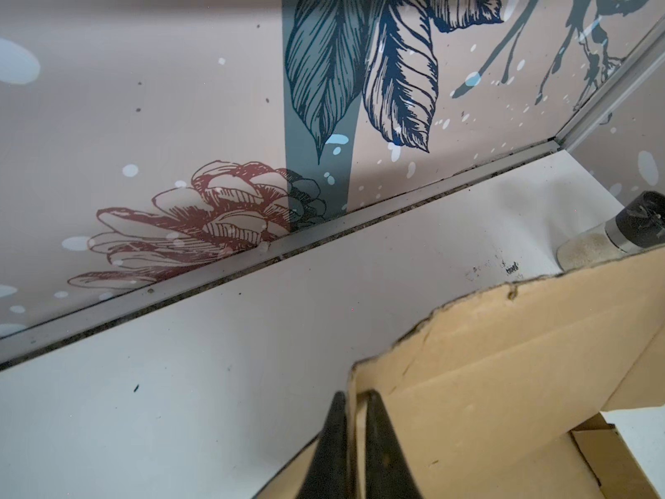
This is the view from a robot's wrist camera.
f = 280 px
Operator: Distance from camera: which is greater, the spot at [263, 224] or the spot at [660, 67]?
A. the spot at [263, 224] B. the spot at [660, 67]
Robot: B
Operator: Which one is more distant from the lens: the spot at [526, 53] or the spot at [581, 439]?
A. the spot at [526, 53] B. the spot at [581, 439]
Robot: A
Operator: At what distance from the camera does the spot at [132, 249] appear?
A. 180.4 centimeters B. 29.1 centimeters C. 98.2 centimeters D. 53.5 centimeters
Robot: B
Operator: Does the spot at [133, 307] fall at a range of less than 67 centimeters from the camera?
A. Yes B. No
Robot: A
